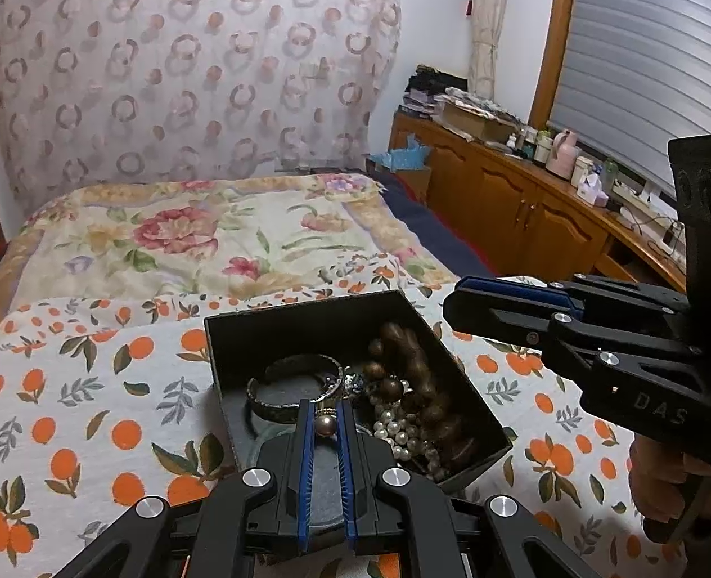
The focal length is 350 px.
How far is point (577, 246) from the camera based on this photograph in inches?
45.78

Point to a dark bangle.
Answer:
(270,385)

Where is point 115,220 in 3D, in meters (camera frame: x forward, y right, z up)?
(0.879, -0.739, 0.236)

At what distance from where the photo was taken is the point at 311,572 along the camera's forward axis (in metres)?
0.13

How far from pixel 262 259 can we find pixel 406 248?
39.9 centimetres

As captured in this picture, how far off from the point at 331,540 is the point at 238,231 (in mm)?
912

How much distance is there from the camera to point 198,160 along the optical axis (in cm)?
172.2

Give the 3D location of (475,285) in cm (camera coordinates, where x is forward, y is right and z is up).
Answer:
(14.9, 5.4, 0.3)

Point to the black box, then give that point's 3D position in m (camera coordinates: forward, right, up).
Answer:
[459, 393], at (0.183, 0.060, -0.058)

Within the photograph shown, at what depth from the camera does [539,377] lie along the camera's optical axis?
27.4 cm

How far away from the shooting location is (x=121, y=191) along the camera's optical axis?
996mm

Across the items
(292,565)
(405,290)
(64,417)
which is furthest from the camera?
(405,290)

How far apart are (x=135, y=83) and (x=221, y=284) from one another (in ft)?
4.78

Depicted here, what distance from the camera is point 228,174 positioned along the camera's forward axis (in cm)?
185.3

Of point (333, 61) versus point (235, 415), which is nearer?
point (235, 415)

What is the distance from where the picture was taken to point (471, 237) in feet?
5.52

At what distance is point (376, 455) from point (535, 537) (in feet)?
0.16

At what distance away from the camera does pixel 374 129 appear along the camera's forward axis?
6.834 feet

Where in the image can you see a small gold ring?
(324, 424)

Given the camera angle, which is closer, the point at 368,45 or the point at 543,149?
the point at 543,149
